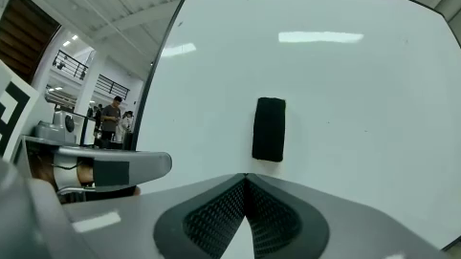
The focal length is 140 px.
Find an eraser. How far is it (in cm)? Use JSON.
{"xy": [269, 128], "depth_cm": 23.9}
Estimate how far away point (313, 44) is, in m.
0.299
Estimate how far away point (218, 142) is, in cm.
27.6
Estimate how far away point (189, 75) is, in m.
0.331
